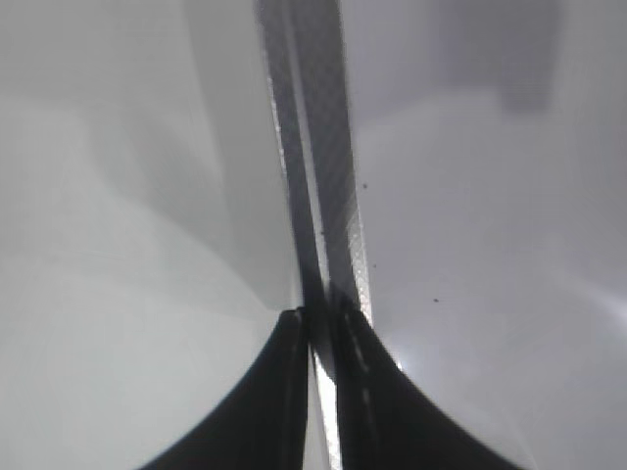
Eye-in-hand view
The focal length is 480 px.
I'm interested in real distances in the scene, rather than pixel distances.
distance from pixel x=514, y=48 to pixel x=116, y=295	4.6 inches
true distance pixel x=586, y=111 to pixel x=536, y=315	2.1 inches
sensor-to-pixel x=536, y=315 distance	5.2 inches
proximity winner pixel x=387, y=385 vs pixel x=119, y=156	pixel x=387, y=385
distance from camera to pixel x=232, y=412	3.0 inches
